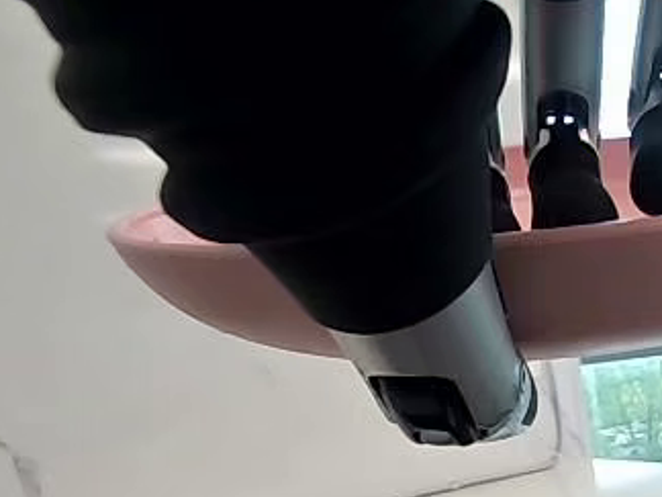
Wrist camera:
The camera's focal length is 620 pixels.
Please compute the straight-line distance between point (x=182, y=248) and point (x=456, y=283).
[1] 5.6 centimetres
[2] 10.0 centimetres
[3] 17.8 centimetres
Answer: [1]
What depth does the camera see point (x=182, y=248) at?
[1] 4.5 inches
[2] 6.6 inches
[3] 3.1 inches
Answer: [1]
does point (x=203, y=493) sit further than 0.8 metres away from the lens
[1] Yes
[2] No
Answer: [2]
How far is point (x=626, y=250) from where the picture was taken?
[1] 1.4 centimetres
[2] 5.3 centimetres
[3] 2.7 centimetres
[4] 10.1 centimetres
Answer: [4]
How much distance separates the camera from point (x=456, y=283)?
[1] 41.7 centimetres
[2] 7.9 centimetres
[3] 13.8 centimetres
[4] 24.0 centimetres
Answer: [2]
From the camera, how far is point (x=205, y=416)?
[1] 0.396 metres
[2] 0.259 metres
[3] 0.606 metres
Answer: [3]
